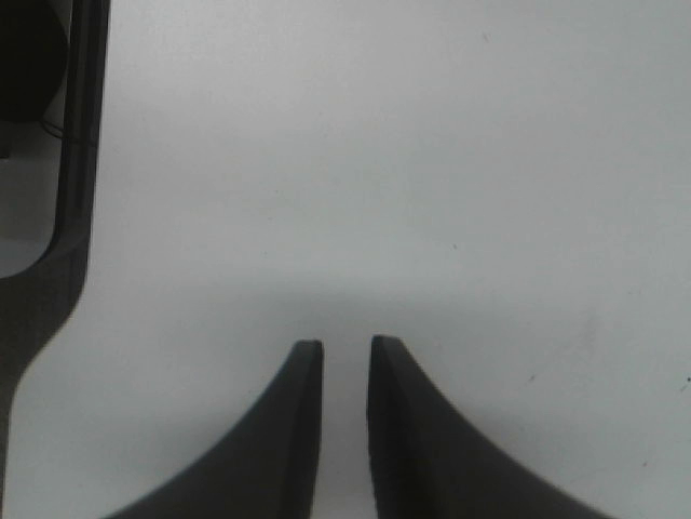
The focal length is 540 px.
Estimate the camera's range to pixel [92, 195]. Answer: Somewhere near 0.222 m.
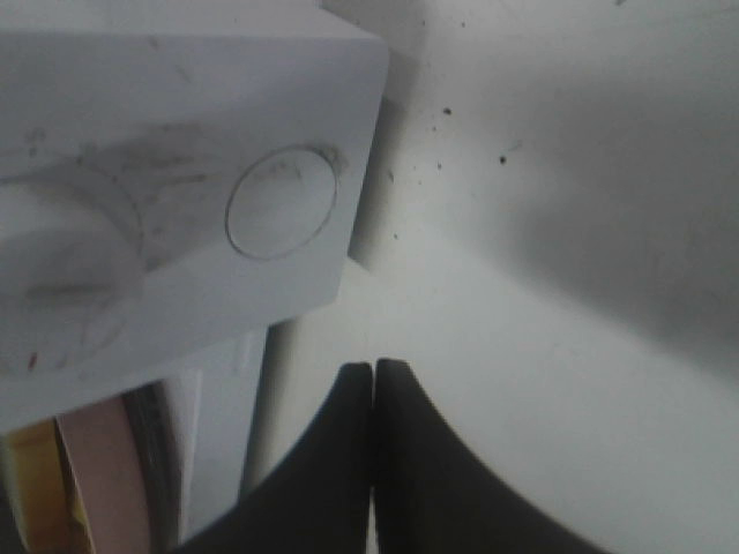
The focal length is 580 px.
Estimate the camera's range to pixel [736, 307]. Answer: Somewhere near 0.120 m.
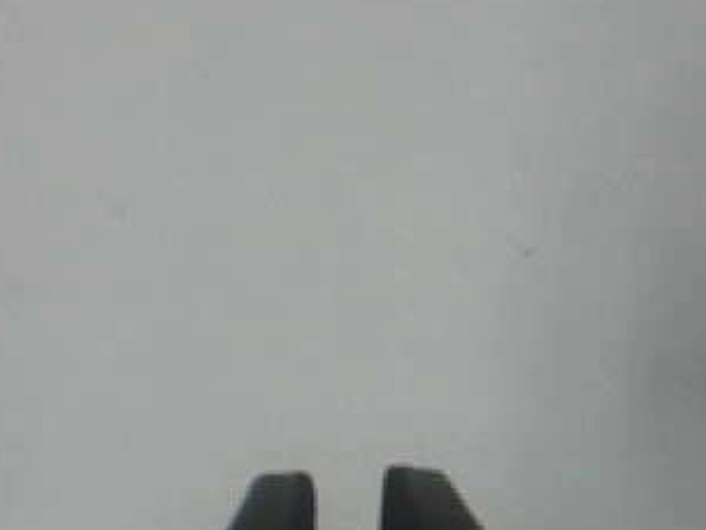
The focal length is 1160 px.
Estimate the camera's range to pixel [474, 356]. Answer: Somewhere near 0.229 m.
